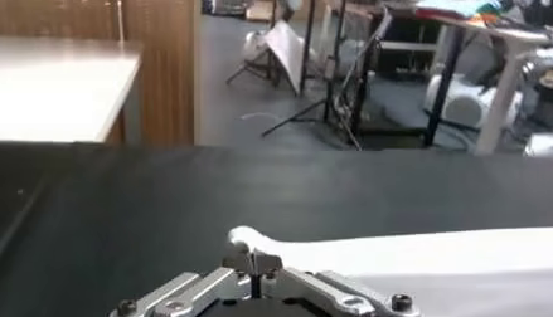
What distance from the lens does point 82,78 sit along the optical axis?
2.354ft

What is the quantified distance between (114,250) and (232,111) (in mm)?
2530

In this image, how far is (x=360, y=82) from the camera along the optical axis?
7.467ft

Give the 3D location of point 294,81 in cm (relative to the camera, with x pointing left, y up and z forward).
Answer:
(-12.5, 58.9, 318.7)

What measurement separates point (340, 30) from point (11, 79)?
6.055 ft

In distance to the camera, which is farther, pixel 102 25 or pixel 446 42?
pixel 446 42

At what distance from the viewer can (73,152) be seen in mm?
463

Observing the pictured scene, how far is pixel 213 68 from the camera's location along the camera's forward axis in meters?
3.658

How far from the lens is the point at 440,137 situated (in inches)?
105.12

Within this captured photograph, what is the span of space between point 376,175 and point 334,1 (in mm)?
2321

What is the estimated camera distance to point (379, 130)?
2.655 m

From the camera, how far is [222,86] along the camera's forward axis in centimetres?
326.4

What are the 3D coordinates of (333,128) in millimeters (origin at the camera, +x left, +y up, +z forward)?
(-340, 182, 2596)

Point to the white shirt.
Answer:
(486, 293)

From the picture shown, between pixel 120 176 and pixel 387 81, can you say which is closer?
pixel 120 176

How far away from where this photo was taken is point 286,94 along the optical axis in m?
3.205

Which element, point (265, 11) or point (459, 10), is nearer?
point (459, 10)

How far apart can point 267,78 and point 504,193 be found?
121.19 inches
